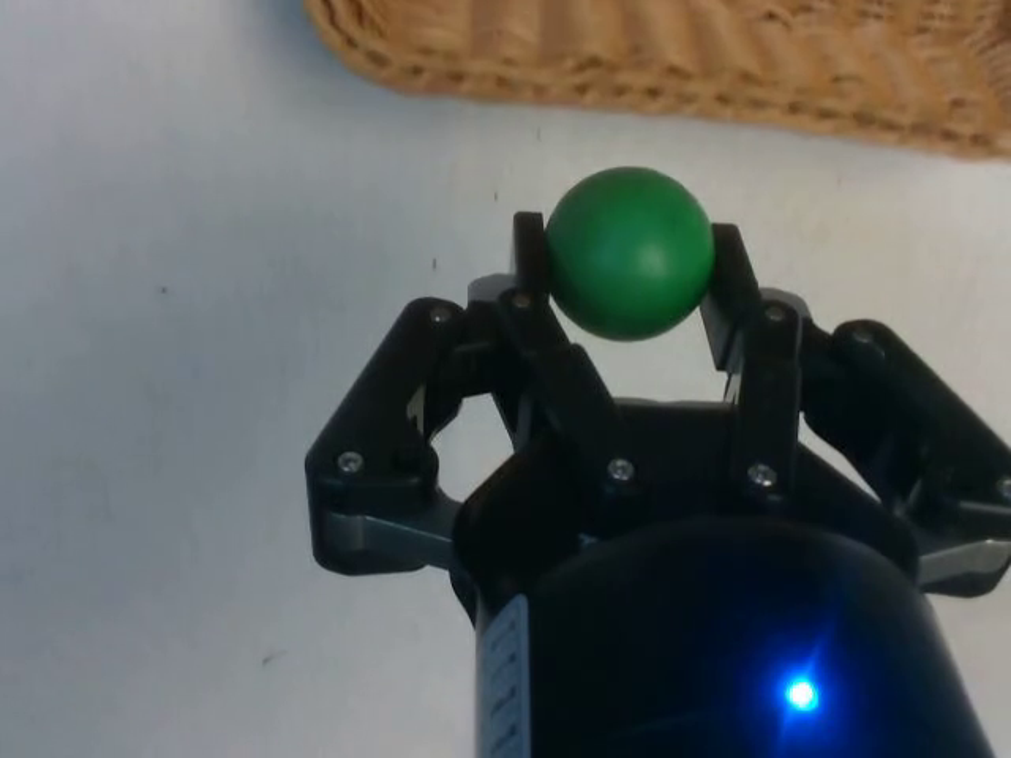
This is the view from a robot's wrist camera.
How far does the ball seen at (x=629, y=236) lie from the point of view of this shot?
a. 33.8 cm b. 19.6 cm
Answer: b.
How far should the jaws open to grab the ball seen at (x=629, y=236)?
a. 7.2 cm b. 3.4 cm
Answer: b.
